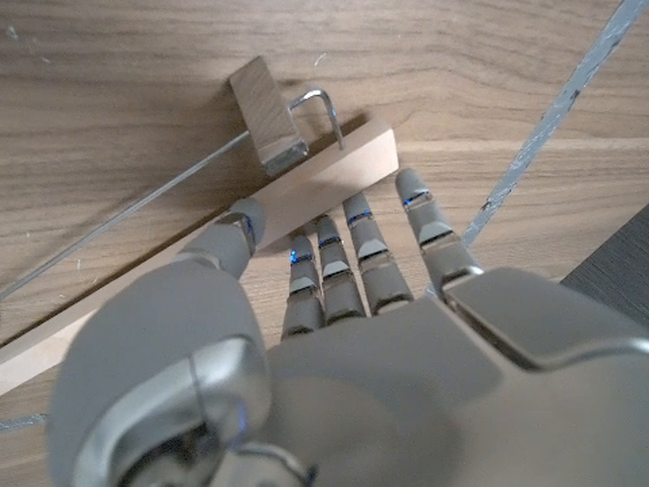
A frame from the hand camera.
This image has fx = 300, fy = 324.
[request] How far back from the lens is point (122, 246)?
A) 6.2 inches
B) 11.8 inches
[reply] A
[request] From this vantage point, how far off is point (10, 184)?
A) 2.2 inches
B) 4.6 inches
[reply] B
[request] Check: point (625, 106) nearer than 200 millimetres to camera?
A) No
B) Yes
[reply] A
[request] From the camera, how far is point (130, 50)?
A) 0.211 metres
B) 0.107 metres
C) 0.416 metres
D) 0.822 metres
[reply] B
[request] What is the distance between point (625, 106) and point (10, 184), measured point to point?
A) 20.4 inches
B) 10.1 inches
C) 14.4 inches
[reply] C
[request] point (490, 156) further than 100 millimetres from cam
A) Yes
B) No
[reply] A
